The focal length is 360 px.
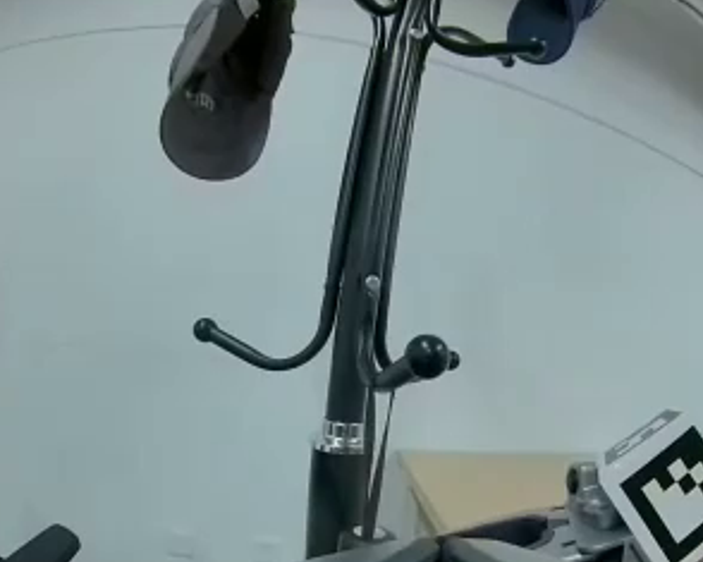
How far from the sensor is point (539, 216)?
4.229 ft

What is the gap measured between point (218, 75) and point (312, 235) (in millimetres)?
765

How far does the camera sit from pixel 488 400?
114.1cm

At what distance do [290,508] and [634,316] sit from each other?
1.559 metres

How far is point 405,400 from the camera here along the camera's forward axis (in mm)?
1118

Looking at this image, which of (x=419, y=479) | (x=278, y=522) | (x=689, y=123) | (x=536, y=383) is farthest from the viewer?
(x=689, y=123)

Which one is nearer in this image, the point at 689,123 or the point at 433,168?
the point at 433,168

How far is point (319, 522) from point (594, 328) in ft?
4.556

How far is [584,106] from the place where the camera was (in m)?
1.418

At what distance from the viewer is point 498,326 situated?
119.2 cm

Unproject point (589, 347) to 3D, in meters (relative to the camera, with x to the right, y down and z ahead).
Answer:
(0.929, 0.234, 1.210)

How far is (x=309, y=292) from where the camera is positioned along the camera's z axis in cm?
114.5

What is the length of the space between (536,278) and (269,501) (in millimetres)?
1212

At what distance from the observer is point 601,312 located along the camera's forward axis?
124.4 centimetres

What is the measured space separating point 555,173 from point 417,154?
0.583 meters

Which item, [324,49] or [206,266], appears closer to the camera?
[206,266]

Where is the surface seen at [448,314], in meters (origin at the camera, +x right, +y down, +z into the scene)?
(0.321, 0.107, 1.184)

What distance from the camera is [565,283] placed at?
1250mm

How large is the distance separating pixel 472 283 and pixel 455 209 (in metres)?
0.270

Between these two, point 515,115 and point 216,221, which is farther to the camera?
point 515,115

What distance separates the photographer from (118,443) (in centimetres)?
101.1

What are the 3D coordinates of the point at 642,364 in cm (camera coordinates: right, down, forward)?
(124.7, 31.5, 122.0)

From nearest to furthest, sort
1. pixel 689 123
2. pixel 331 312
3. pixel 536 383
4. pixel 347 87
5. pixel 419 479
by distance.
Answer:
1. pixel 331 312
2. pixel 419 479
3. pixel 536 383
4. pixel 347 87
5. pixel 689 123
